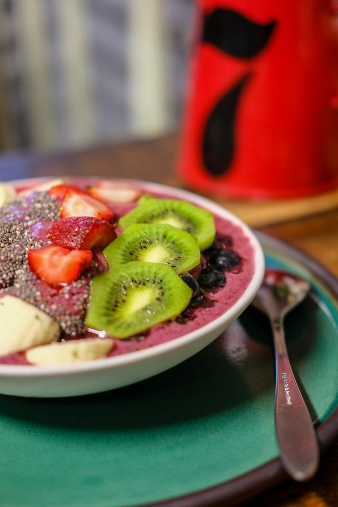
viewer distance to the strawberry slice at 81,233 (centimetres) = 38
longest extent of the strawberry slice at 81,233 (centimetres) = 3
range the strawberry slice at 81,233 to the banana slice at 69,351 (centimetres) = 7
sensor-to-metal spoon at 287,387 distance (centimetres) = 37
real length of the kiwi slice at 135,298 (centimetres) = 5
